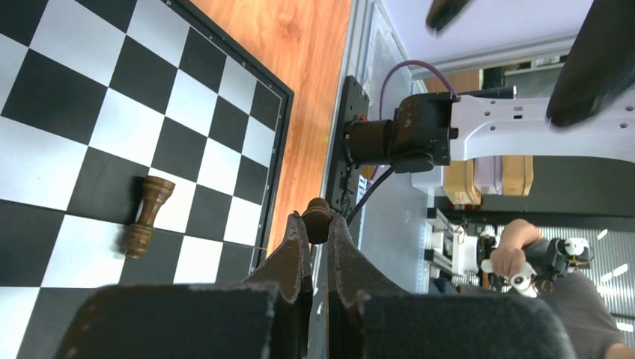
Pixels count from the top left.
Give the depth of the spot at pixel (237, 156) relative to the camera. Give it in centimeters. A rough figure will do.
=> 26 centimeters
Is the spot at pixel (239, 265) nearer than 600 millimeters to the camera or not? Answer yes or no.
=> Yes
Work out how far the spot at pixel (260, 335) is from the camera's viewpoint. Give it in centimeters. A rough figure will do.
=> 3 centimeters
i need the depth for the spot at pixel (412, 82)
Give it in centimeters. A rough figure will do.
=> 77 centimeters
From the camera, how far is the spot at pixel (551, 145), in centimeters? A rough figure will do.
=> 34 centimeters
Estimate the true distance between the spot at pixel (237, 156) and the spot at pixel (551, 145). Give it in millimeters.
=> 319 millimeters
